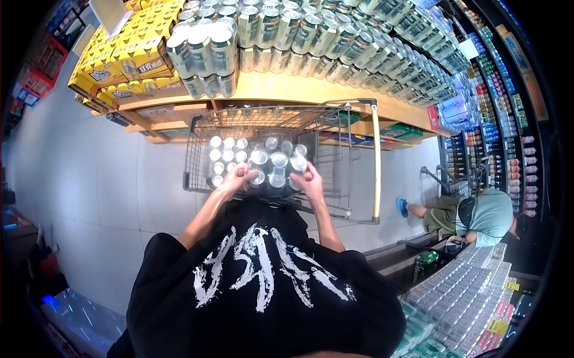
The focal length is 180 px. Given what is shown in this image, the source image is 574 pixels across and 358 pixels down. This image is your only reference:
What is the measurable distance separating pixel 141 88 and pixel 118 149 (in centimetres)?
141.5

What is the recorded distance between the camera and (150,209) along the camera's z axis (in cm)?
121.7

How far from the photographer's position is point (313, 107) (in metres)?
0.751

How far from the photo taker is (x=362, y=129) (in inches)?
45.65

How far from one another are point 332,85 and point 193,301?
908 millimetres

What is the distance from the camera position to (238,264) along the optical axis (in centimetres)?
28.6

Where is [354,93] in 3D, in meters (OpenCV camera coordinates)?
(0.368, -0.423, 0.797)

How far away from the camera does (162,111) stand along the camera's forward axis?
766mm

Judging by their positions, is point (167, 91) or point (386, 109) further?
point (386, 109)

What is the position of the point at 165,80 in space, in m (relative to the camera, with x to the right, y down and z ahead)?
(-0.410, -0.346, 0.489)

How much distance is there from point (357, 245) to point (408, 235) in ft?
2.497

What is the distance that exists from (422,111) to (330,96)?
2.366 ft

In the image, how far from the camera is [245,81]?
2.273 ft

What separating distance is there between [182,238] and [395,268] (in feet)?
5.057

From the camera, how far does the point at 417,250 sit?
1.348m

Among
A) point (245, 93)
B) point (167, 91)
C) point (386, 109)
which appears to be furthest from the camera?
point (386, 109)

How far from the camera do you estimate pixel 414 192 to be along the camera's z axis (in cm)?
166.2

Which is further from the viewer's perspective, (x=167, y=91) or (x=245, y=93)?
(x=245, y=93)

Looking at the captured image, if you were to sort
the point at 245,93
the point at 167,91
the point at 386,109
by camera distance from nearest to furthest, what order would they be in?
1. the point at 167,91
2. the point at 245,93
3. the point at 386,109

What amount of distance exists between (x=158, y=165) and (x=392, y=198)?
227.6 cm

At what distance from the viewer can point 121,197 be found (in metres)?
1.303

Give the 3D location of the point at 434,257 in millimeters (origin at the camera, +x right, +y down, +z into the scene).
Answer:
(1338, 696, 1057)

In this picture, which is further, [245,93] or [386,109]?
[386,109]
